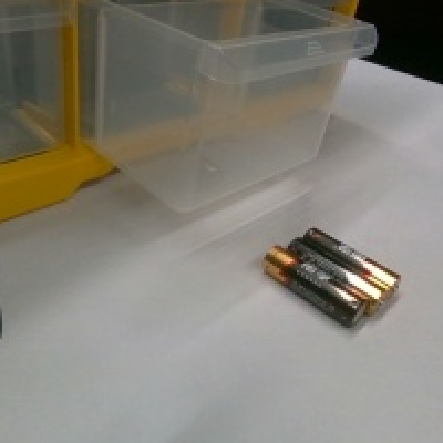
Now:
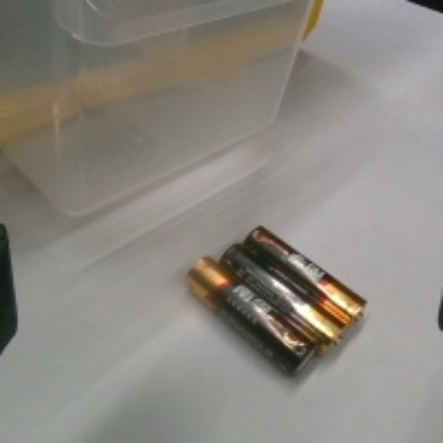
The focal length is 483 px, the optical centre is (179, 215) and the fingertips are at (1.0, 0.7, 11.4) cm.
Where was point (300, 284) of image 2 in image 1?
[349, 264]
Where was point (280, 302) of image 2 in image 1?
[336, 274]
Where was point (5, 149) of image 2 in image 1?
[125, 170]
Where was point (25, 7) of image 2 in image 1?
[171, 64]
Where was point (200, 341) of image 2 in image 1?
[275, 305]
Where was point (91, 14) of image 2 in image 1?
[224, 65]
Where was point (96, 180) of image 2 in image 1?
[203, 186]
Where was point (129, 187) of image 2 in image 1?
[220, 194]
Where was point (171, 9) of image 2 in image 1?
[267, 64]
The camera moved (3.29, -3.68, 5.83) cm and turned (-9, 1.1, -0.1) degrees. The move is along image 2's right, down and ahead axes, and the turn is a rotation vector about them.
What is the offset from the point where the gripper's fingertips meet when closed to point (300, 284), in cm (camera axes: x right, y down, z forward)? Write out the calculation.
In image 1: (349, 264)
Lens distortion: small
Without the rotation = (349, 264) rotated by (9, -1.1, 0.1) degrees = (338, 188)
Parallax in y = 188 - 284 = -96 px
Pixels from centre = 188 - 215 = -27 px
Depth = (focal length · move down - pixels from centre · move ahead) / parallax = (483 · (-3.68) - (-27) · 5.83) / (-96) = (-1777.44 - (-157.41)) / (-96) = -1620.03 / (-96) = 16.9 cm
Right of the camera = (x - centre x) · depth / focal length = (300 - 179) · 16.9 / 483 = 4.2 cm
Down from the camera = (y - centre y) · depth / focal length = (284 - 215) · 16.9 / 483 = 2.4 cm
Offset = (right, down, depth) - fingertips = (4.2, 2.4, 16.9) - (1.0, 0.7, 11.4) = (3.2, 1.7, 5.5) cm
Between the fingers? no
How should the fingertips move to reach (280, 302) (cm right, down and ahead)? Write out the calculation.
In image 1: (336, 274)
Lens distortion: small
Without the rotation = (336, 274) rotated by (9, -1.1, 0.1) degrees = (325, 198)
Parallax in y = 198 - 302 = -104 px
Pixels from centre = 198 - 215 = -17 px
Depth = (focal length · move down - pixels from centre · move ahead) / parallax = (483 · (-3.68) - (-17) · 5.83) / (-104) = (-1777.44 - (-99.11)) / (-104) = -1678.33 / (-104) = 16.1 cm
Right of the camera = (x - centre x) · depth / focal length = (280 - 179) · 16.1 / 483 = 3.4 cm
Down from the camera = (y - centre y) · depth / focal length = (302 - 215) · 16.1 / 483 = 2.9 cm
Offset = (right, down, depth) - fingertips = (3.4, 2.9, 16.1) - (1.0, 0.7, 11.4) = (2.4, 2.2, 4.7) cm
Between the fingers? no
